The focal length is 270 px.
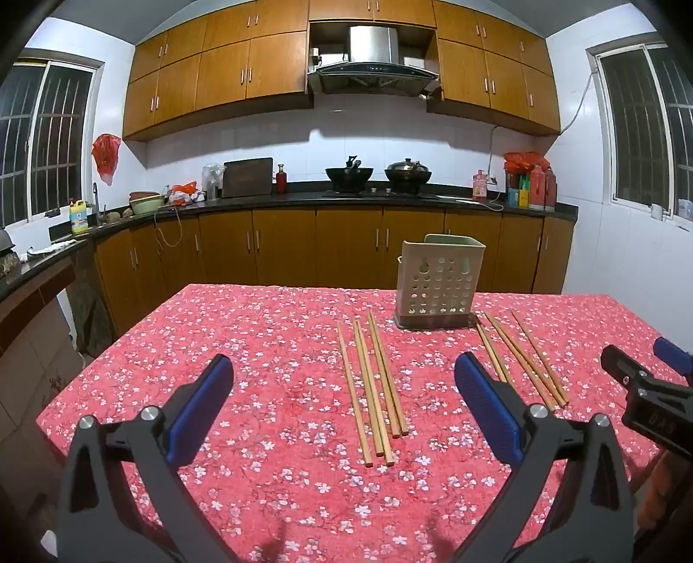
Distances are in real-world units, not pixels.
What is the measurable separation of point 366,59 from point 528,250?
174.2 cm

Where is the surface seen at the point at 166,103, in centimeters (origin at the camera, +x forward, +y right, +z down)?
(133.9, -136.6, -137.1)

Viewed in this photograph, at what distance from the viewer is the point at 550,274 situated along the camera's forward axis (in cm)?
160.6

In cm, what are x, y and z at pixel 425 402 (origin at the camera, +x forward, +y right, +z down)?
(27.0, 9.1, 13.6)

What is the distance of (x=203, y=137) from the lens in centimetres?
179.4

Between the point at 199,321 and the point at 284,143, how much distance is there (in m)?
1.840

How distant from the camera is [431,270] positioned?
387mm

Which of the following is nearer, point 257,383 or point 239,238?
point 257,383

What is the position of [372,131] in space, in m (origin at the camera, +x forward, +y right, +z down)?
(1.812, 0.207, -1.166)

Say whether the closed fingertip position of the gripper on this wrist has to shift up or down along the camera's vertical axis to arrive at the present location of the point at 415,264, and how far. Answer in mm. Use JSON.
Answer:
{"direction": "up", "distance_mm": 61}

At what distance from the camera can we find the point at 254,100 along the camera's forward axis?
4.717 ft

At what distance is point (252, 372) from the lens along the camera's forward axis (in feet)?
1.037

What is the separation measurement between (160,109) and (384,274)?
2.124 m

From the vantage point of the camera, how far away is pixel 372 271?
161.1 cm

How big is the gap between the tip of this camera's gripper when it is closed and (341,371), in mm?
212

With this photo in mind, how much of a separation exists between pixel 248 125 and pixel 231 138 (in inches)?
7.08

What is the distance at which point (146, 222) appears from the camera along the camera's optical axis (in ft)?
4.547

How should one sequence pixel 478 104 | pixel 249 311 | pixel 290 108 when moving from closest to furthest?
pixel 249 311
pixel 478 104
pixel 290 108

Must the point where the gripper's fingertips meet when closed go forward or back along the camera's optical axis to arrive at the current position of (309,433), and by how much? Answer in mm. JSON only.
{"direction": "forward", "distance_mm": 102}

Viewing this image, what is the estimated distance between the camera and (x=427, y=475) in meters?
0.182

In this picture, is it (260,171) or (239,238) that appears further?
(260,171)

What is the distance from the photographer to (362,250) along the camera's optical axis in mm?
1564

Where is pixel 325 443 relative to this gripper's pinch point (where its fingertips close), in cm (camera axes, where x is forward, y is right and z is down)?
(9.1, -1.9, 11.9)

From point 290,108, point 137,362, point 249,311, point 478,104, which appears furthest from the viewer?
point 290,108

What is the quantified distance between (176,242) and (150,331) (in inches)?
56.51

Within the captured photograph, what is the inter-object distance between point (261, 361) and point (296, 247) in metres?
1.269

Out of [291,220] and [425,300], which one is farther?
[291,220]
